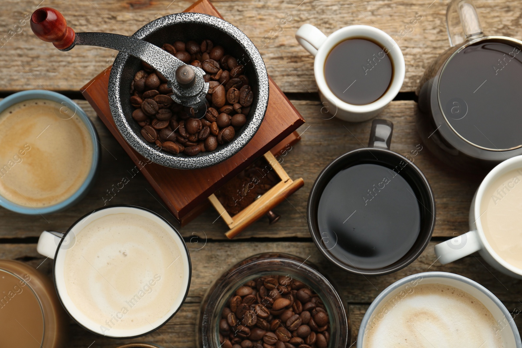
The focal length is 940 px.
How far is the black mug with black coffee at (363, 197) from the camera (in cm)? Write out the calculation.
Edge pixels: (325, 257), (417, 167)
Real size ≈ 9.6 cm
Size in pixels = √((417 − 325)² + (257 − 167)²) = 129 px
Distance = focal length × real size ÷ size in pixels = 940 × 9.6 ÷ 129 = 70.0 cm
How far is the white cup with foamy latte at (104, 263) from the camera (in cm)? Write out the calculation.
Edge pixels: (36, 250), (188, 251)
Real size ≈ 11.2 cm
Size in pixels = √((188 − 36)² + (251 − 250)²) = 152 px
Distance = focal length × real size ÷ size in pixels = 940 × 11.2 ÷ 152 = 69.3 cm
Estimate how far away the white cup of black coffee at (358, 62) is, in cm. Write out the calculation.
Edge pixels: (296, 32), (399, 89)
Real size ≈ 8.8 cm
Size in pixels = √((399 − 296)² + (89 − 32)²) = 118 px
Distance = focal length × real size ÷ size in pixels = 940 × 8.8 ÷ 118 = 70.1 cm
